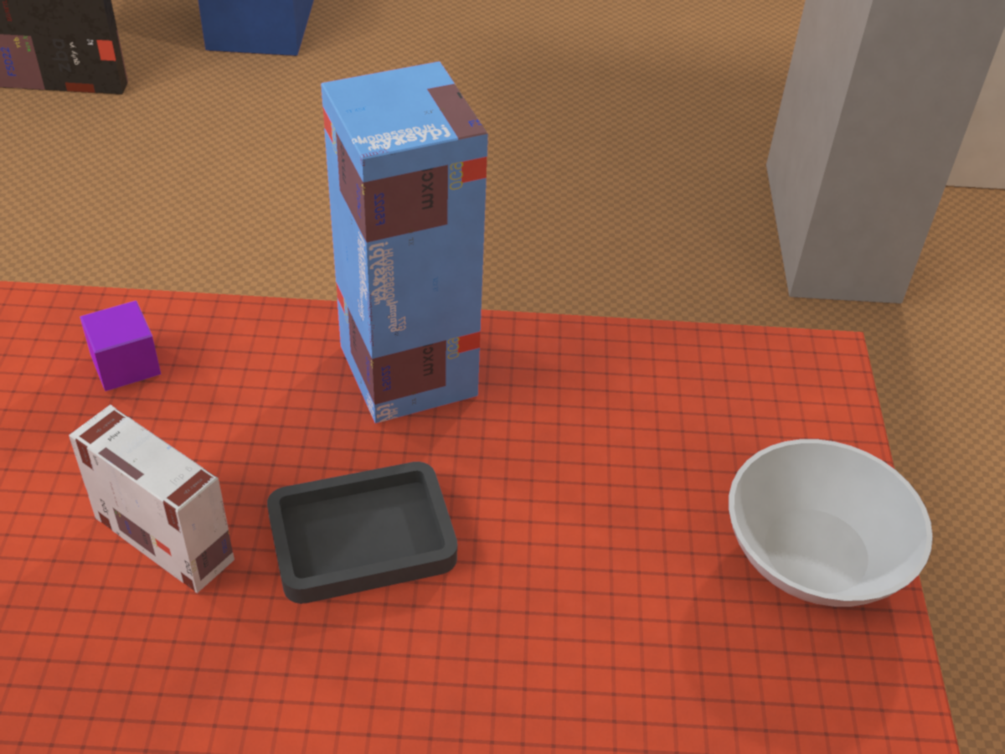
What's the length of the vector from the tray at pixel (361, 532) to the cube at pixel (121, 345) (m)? 0.198 metres
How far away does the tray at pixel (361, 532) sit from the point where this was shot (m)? 0.720 metres
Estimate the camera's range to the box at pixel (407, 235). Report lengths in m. 0.683 metres
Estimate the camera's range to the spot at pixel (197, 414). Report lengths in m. 0.782 metres
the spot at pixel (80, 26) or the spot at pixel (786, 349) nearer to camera The spot at pixel (786, 349)
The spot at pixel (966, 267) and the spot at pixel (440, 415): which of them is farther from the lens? The spot at pixel (966, 267)
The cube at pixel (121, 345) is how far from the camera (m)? 0.772 metres
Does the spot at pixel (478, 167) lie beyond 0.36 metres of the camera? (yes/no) Yes
